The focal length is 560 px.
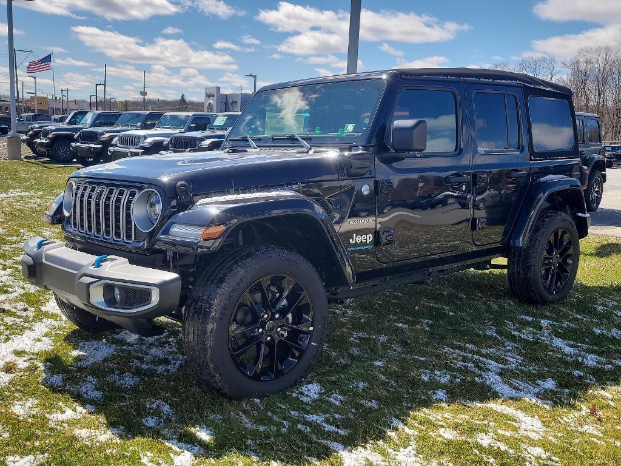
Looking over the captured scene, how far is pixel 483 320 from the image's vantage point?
503 cm

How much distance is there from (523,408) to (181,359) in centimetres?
223

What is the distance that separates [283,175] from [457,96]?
1804mm

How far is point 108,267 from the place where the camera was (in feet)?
9.89

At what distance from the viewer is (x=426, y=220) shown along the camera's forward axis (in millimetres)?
4156

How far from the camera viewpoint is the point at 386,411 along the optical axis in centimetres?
324

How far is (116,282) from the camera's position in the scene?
9.53 feet

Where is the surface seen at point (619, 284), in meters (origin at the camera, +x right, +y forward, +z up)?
(3.57, 6.47, -0.59)

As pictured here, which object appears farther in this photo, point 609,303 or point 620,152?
point 620,152

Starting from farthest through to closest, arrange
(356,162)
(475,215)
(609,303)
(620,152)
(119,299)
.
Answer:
(620,152)
(609,303)
(475,215)
(356,162)
(119,299)

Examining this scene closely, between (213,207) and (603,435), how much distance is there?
249 centimetres

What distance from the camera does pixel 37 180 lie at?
1333cm

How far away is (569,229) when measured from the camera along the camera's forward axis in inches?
215

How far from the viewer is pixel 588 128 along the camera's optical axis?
14547 mm

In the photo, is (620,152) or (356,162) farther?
(620,152)

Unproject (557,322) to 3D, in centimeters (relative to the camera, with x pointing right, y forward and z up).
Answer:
(223, 505, -81)

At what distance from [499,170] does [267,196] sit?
2363 millimetres

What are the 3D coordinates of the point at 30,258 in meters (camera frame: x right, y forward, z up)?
(-1.73, 3.46, -0.16)

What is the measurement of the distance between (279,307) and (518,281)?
285cm

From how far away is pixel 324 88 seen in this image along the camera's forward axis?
431cm

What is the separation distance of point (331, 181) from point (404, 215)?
692mm

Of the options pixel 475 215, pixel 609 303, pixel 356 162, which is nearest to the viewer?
pixel 356 162
